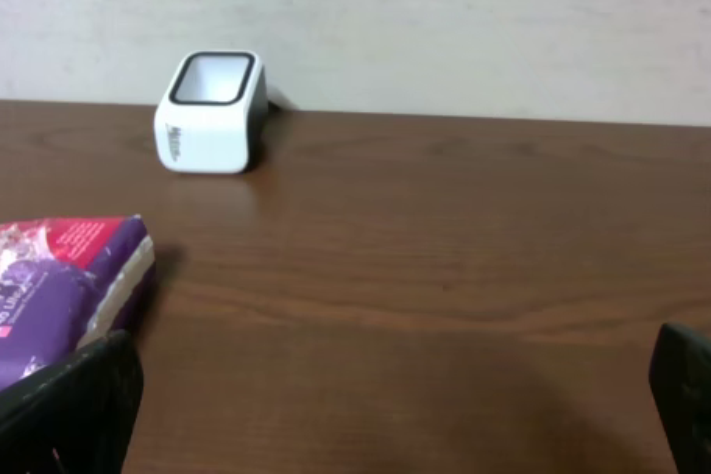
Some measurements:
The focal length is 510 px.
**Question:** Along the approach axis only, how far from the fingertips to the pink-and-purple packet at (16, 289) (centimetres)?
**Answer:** 14.4

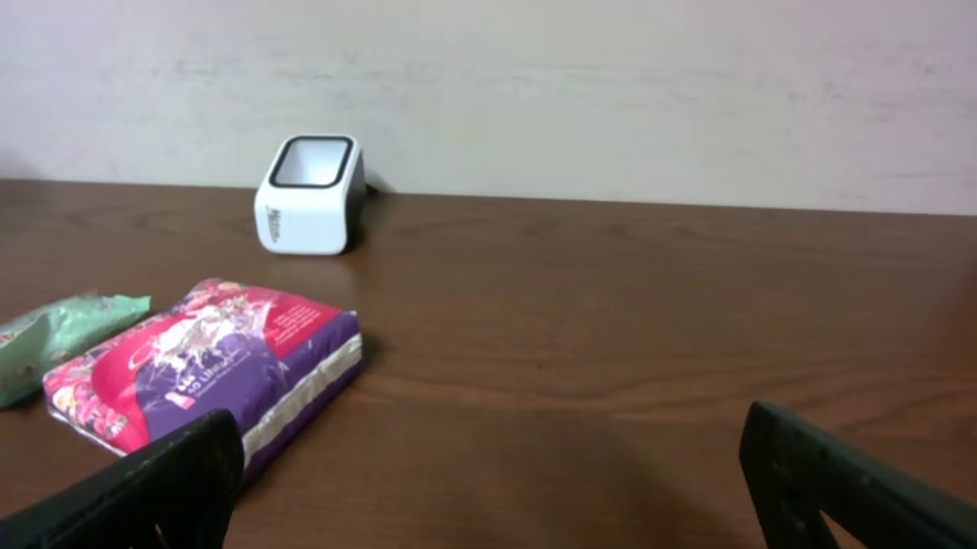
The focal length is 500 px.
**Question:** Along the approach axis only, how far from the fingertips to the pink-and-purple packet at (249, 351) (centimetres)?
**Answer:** 15.8

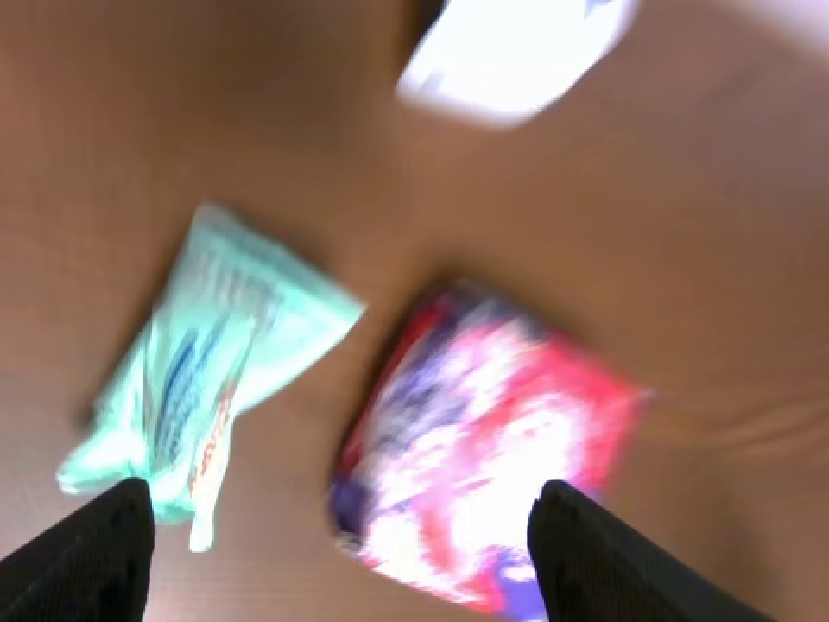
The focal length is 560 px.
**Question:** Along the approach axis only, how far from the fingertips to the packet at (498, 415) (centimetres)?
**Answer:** 12.8

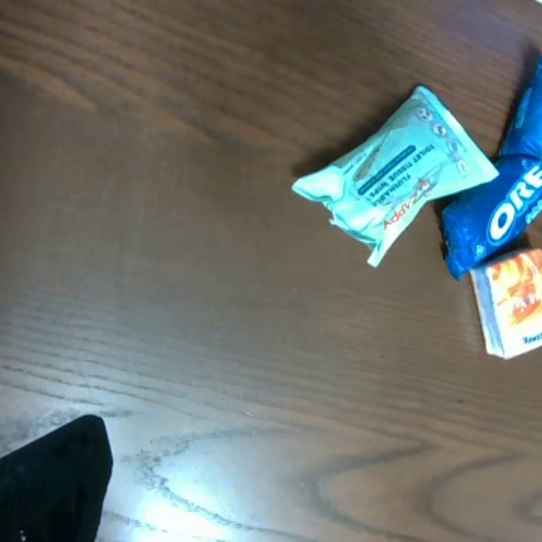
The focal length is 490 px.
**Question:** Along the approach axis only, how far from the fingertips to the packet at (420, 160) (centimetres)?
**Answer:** 24.8

